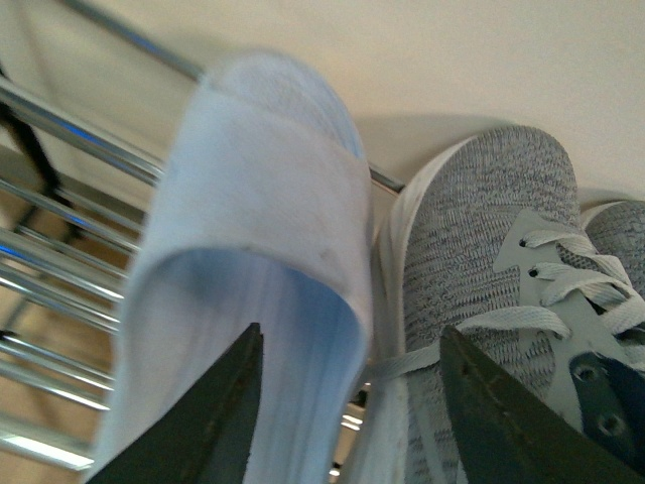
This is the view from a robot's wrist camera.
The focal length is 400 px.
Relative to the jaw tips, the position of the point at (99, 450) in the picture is lower.
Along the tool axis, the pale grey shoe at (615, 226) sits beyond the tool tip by 12 centimetres.
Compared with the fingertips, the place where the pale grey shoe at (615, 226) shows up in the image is higher.
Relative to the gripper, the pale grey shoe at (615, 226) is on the right.
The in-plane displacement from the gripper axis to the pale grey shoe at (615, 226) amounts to 16 centimetres to the right and 3 centimetres down.
